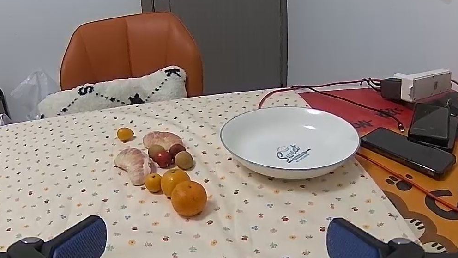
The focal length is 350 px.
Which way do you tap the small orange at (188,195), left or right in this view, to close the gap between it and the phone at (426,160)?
right
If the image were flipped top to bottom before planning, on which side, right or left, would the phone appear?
right
